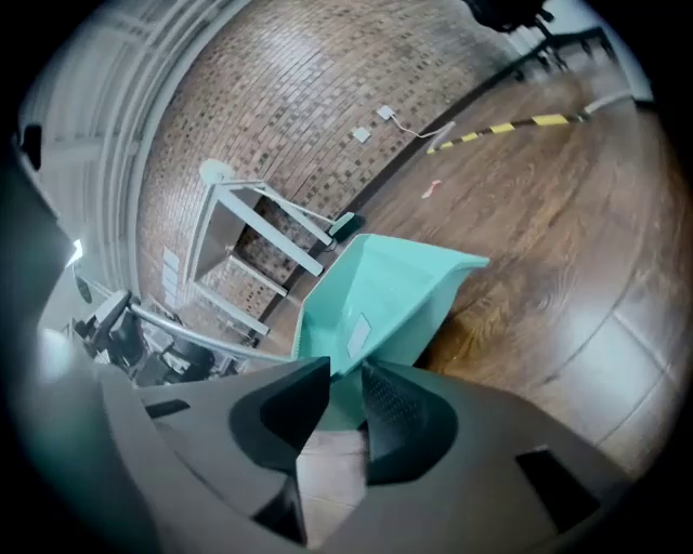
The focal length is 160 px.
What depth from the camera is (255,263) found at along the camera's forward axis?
1.433m

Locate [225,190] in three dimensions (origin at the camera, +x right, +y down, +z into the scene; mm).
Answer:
(-588, -414, 639)

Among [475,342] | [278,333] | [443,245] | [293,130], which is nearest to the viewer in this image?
[475,342]

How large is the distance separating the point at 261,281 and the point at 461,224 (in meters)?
1.676

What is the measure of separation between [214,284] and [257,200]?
1143 millimetres

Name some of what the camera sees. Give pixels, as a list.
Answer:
- dustpan (383,299)

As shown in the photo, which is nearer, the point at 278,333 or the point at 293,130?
the point at 278,333

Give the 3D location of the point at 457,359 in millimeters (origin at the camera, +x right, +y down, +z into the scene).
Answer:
(106, 81, 127)

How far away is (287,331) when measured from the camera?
0.687m

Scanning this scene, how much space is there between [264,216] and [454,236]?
1372 millimetres

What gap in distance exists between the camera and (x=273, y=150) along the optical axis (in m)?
0.980

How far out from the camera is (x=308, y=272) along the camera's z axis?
129.6 centimetres

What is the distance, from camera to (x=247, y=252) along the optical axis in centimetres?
137.7

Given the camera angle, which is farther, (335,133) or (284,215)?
(284,215)

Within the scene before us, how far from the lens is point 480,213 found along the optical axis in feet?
0.671

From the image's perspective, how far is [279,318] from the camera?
1058 millimetres

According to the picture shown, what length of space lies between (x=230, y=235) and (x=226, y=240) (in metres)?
0.052

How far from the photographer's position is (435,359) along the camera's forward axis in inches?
5.72
